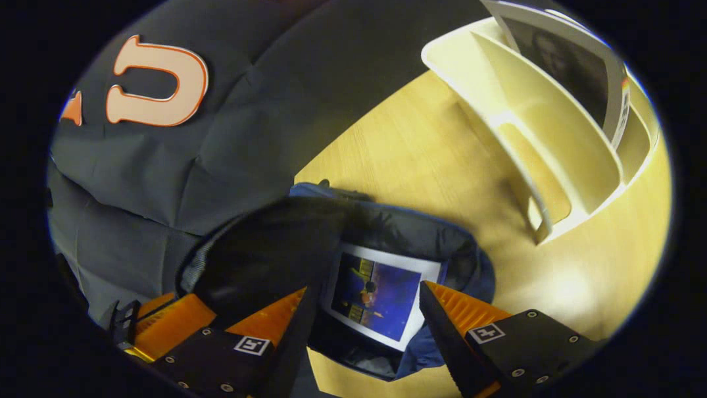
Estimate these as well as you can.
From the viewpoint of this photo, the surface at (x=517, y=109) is 23 cm away.
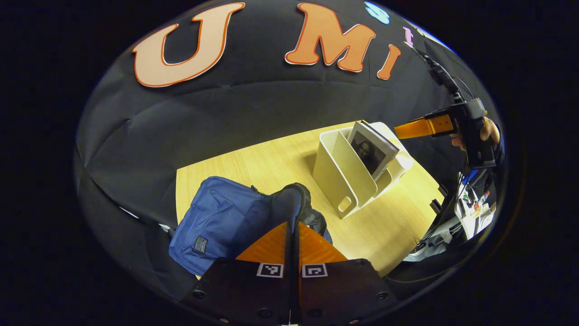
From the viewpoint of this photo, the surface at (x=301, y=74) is 37 cm away.
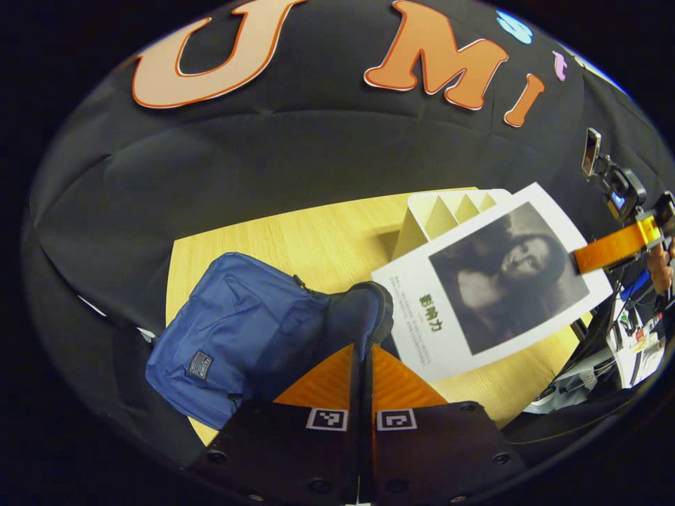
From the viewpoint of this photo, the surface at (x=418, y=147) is 50 cm away.
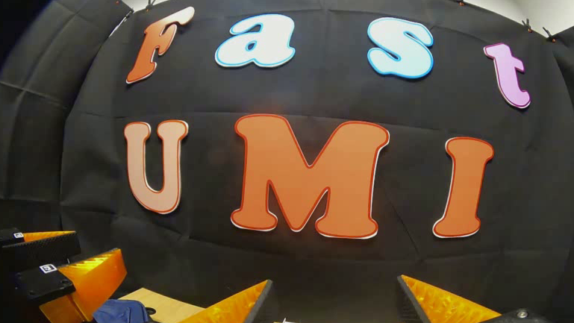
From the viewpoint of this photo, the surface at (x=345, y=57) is 57 cm away.
